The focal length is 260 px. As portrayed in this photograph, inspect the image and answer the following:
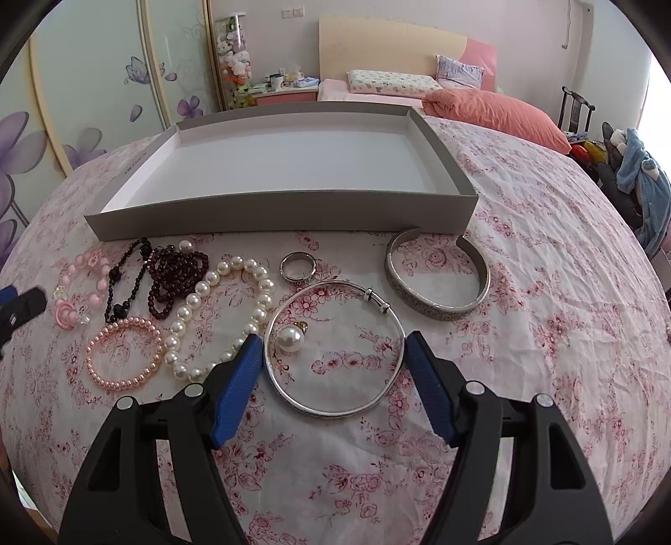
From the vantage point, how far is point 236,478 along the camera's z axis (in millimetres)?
81

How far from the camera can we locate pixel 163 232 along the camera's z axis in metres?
0.168

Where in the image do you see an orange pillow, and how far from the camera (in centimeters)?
(495,111), 79.7 centimeters

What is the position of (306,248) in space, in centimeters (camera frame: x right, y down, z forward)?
(-1.8, -1.5, 16.3)

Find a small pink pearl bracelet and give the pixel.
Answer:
[122, 384]

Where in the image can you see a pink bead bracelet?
(80, 289)

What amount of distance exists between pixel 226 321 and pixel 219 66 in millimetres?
2267

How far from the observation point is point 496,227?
17.8 centimetres

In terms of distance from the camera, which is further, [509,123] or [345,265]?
[509,123]

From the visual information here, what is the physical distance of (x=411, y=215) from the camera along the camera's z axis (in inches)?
6.14

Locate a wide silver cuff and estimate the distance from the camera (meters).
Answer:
(440, 308), 0.126 meters

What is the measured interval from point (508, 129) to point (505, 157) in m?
0.876

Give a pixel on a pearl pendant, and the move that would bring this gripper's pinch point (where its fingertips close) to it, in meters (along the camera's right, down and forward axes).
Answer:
(289, 338), offset (-0.022, -0.005, -0.012)

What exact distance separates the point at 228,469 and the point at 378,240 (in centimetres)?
15.8

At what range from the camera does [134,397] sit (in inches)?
3.89

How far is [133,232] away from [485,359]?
26.6 cm

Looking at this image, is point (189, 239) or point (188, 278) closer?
point (188, 278)

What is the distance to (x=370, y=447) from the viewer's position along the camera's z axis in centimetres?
9.3

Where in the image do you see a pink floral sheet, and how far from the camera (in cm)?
(545, 336), 11.9 cm

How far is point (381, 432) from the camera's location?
9.7 cm

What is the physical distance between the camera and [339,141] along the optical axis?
257mm

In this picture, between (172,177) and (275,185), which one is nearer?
(275,185)

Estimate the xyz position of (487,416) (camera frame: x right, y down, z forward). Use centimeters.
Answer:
(4.4, 4.2, 5.7)
